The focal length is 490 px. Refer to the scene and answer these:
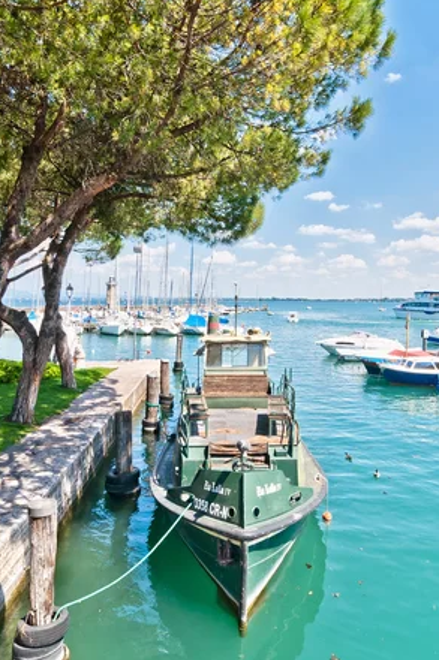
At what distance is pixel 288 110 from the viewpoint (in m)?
9.56

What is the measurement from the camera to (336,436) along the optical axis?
61.8 feet

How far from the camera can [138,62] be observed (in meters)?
8.25

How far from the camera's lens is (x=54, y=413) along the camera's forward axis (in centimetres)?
1547

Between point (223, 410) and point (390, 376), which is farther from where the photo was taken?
point (390, 376)

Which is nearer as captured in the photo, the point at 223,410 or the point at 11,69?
the point at 11,69

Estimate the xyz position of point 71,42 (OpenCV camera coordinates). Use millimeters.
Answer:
(-2393, -4639, 7631)

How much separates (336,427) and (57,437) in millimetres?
11537

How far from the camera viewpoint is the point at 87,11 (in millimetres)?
7620

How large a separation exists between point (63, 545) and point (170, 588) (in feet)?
8.28

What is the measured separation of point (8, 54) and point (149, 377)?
13833 mm

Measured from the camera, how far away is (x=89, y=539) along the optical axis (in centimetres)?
1024

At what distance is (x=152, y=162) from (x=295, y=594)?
9.59 metres

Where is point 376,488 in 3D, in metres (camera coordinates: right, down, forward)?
(4.16, 4.18, 13.41)

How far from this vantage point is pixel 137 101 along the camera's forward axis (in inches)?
343

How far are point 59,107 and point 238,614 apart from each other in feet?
32.7

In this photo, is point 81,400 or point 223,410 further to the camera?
point 81,400

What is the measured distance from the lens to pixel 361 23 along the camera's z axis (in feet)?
29.9

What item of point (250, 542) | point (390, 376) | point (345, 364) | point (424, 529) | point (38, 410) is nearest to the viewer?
point (250, 542)

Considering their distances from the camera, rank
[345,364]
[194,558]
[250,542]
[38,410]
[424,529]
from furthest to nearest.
[345,364] > [38,410] > [424,529] > [194,558] > [250,542]

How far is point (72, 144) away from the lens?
11215mm

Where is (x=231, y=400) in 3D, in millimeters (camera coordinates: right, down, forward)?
(287, 1680, 12047)

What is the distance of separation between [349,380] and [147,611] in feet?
84.6
